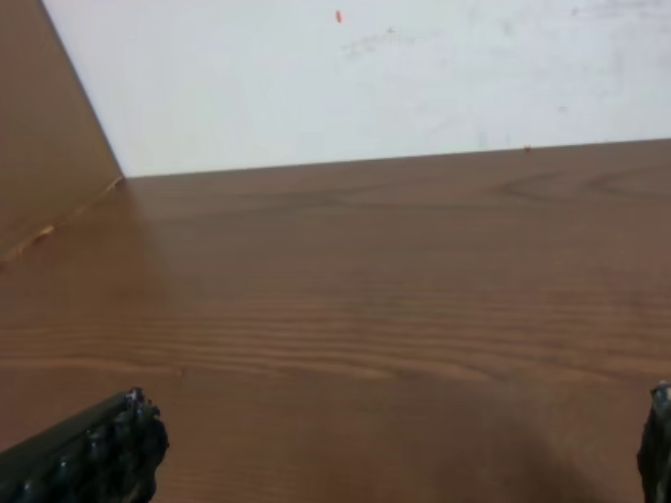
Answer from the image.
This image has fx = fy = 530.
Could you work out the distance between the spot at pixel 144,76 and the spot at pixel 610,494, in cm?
Approximately 62.6 cm.
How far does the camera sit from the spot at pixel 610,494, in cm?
It's about 22.7 cm away.
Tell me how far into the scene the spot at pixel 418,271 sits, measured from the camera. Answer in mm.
407 mm, roughly.
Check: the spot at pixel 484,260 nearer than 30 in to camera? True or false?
true
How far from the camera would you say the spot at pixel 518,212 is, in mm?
Approximately 453 mm.
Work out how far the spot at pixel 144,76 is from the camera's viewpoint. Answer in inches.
25.2 in.
